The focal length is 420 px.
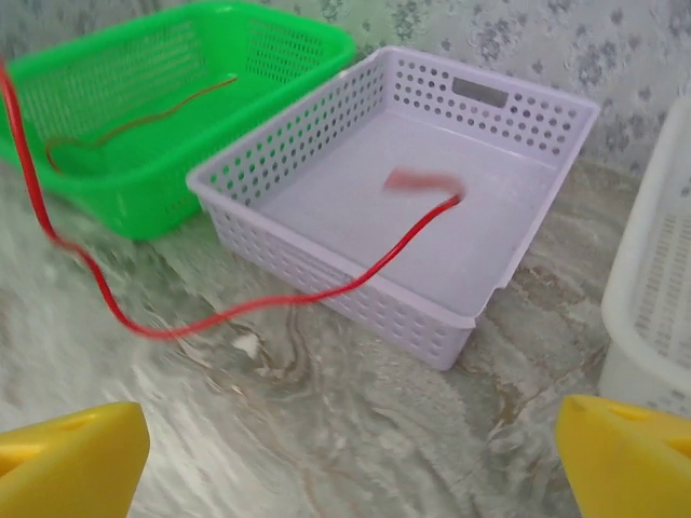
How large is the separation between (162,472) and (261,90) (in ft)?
1.631

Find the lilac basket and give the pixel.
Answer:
(269, 216)

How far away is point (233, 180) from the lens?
0.380 meters

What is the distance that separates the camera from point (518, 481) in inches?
10.50

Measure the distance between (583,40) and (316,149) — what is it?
1.025ft

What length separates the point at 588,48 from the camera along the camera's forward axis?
0.454 meters

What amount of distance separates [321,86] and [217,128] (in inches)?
5.43

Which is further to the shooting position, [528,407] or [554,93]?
[554,93]

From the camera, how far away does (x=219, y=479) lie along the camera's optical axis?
0.869ft

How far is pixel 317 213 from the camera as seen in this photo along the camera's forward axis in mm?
429

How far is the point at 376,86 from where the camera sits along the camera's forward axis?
0.525 m

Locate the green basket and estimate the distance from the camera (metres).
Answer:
(119, 204), 0.331 metres

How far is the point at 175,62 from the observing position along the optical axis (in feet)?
1.832

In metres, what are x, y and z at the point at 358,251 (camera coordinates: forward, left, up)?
(0.395, -0.011, 0.007)

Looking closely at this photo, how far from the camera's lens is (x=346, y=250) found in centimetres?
39.5

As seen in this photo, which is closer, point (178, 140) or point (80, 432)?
point (80, 432)

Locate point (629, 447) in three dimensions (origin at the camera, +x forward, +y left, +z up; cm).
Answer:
(7.1, -4.8, -3.2)

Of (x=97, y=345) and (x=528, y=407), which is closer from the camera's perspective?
(x=528, y=407)

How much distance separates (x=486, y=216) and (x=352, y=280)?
210mm
